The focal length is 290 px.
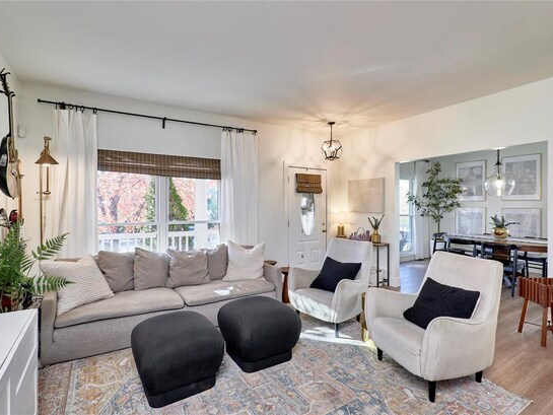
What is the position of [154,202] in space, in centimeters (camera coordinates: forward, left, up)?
(396, 168, 7)

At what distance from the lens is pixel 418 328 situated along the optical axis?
233 cm

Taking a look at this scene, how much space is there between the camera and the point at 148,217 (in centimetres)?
390

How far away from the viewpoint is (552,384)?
2316mm

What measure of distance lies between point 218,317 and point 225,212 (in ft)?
6.24

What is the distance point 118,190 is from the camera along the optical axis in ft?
12.1

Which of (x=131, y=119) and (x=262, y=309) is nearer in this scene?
(x=262, y=309)

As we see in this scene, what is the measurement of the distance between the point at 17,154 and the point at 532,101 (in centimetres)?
563

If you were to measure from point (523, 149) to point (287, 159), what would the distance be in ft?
15.3

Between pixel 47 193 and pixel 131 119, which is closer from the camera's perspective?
pixel 47 193

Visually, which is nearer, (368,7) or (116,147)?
(368,7)

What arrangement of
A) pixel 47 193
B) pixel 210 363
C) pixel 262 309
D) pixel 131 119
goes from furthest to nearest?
1. pixel 131 119
2. pixel 47 193
3. pixel 262 309
4. pixel 210 363

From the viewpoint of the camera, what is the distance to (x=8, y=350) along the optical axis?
121 centimetres

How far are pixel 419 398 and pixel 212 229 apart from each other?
10.4 feet

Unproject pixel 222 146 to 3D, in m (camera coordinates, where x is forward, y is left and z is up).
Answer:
(4.33, 0.81, 0.90)

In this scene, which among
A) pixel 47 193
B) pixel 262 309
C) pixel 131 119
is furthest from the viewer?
pixel 131 119

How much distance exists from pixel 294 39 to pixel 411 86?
1702 mm

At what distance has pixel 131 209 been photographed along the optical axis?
3.79 m

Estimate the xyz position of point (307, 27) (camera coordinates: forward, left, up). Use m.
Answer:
(2.29, -0.24, 1.39)

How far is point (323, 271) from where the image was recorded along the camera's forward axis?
3541 millimetres

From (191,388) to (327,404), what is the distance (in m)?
0.94

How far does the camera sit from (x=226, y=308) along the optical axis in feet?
8.68

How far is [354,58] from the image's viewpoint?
9.09 ft
